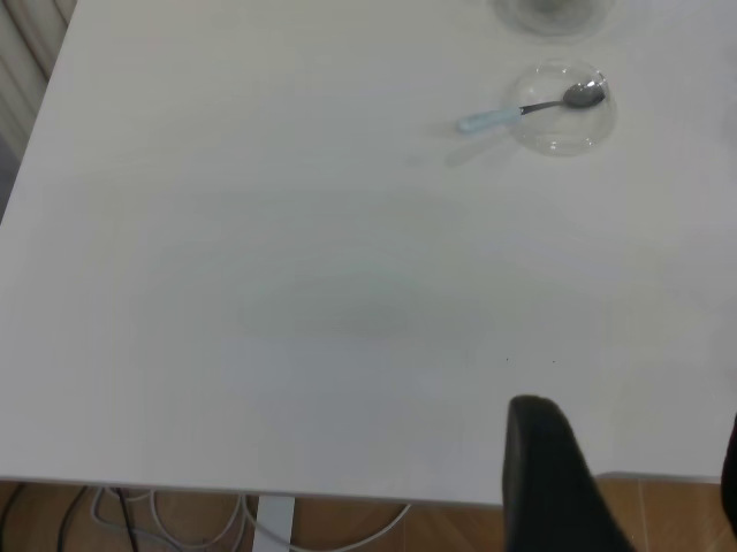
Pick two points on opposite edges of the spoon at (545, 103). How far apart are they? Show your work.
Real span ~ 12.3 cm
Edge pixels: (456, 123), (604, 91)
Apparent span = sqrt((604 - 456)**2 + (123 - 91)**2) = 151 px
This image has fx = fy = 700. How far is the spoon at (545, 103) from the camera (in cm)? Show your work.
Depth = focal length * real span / apparent span = 700 * 12.3 / 151 = 57.0 cm
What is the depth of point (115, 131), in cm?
57.0
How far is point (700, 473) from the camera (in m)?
0.45
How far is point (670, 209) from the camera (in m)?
0.53
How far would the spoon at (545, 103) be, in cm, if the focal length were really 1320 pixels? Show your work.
Depth = focal length * real span / apparent span = 1320 * 12.3 / 151 = 107.5 cm
